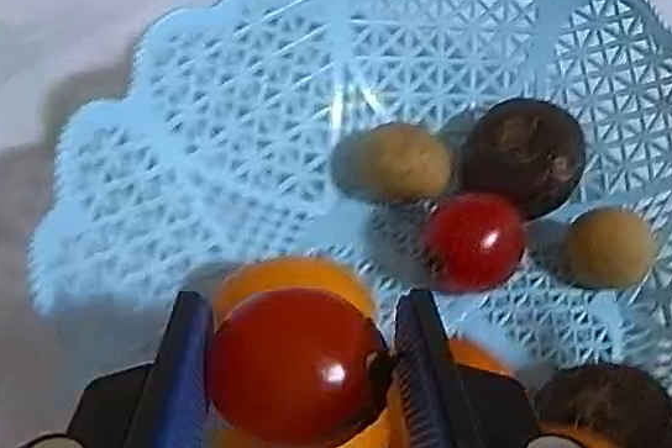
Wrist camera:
<question>For the blue lattice fruit basket near x=198, y=175, the stationary target, which direction must the red cherry tomato near x=472, y=237 be moved horizontally in the image?</question>
<answer>left</answer>
<question>Is the measured width of the red cherry tomato near x=472, y=237 below 4 cm?</question>
<answer>yes</answer>
